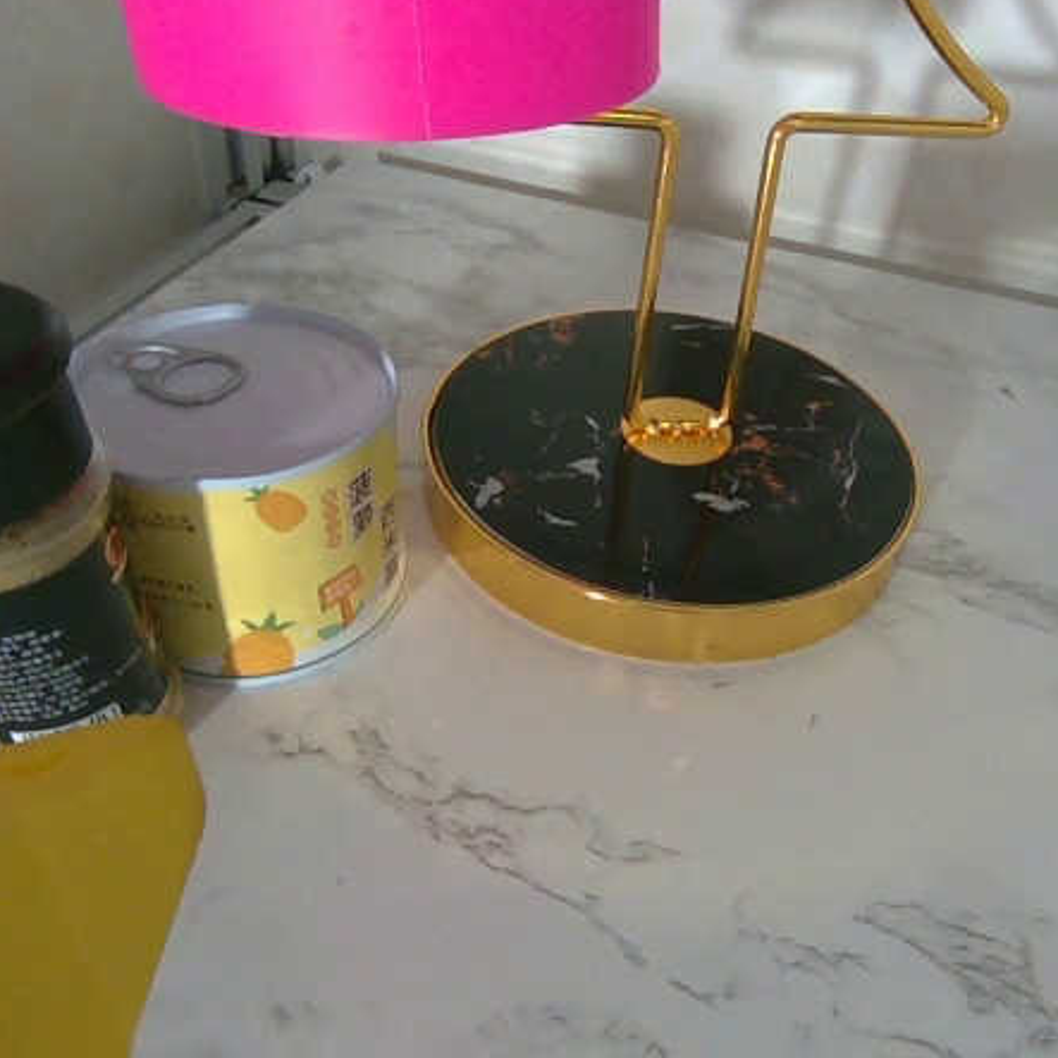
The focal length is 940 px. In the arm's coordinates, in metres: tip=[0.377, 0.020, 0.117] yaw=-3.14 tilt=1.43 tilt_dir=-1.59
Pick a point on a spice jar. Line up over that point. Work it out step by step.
Spice jar: at (5, 509)
Going straight down, the gripper lands: below the picture
Gap right in the picture ≈ -0.105 m
Gap up in the picture ≈ 0.055 m
Picture right, in the arm's axes = (cos(yaw), sin(yaw)) = (cos(-3.14), sin(-3.14)) = (-1.000, -0.002)
Picture up, in the arm's axes = (-sin(yaw), cos(yaw)) = (0.002, -1.000)
Move = gap right · picture right + gap up · picture up = -0.105 · (-1.000, -0.002) + 0.055 · (0.002, -1.000) = (0.105, -0.055) m
Goal = tip + move = (0.377, 0.020) + (0.105, -0.055) = (0.482, -0.035) m
Distance to move = √(0.105² + (-0.055)²) = 0.119 m
Lined up before moving (within 0.02 m)? 0.119 ≥ 0.02, so no
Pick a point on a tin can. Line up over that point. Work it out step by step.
Tin can: at (254, 486)
Going straight down, the gripper lands: below the picture
Gap right in the picture ≈ -0.081 m
Gap up in the picture ≈ 0.093 m
Picture right, in the arm's axes = (cos(yaw), sin(yaw)) = (cos(-3.14), sin(-3.14)) = (-1.000, -0.002)
Picture up, in the arm's axes = (-sin(yaw), cos(yaw)) = (0.002, -1.000)
Move = gap right · picture right + gap up · picture up = -0.081 · (-1.000, -0.002) + 0.093 · (0.002, -1.000) = (0.081, -0.093) m
Goal = tip + move = (0.377, 0.020) + (0.081, -0.093) = (0.458, -0.073) m
Distance to move = √(0.081² + (-0.093)²) = 0.123 m
Lined up before moving (within 0.02 m)? 0.123 ≥ 0.02, so no
